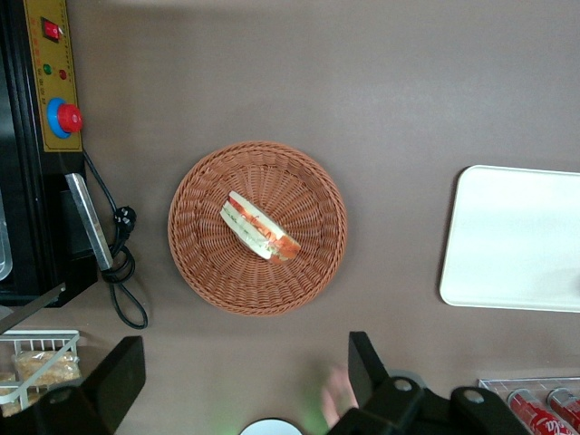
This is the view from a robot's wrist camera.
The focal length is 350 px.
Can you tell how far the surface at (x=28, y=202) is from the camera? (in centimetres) About 47.1 centimetres
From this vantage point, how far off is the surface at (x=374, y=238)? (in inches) About 25.3 inches
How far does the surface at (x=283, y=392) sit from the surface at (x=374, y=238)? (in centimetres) About 35.9 centimetres
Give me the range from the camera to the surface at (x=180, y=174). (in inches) About 23.9 inches
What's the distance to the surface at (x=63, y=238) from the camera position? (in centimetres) About 53.0 centimetres
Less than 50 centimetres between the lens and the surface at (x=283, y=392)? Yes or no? No
